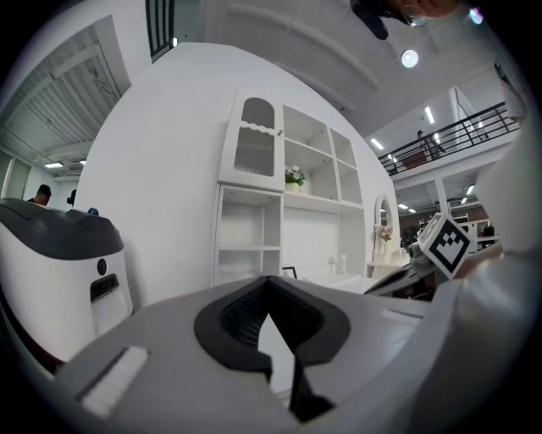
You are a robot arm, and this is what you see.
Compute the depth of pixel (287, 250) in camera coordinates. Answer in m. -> About 0.834 m from the camera.
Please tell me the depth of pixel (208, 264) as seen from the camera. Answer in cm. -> 64.8 cm from the camera.
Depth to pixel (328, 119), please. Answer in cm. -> Its depth is about 130.4 cm.
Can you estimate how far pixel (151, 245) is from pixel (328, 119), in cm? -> I get 210.7 cm.
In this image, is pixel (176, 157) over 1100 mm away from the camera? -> No
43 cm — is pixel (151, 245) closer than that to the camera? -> No
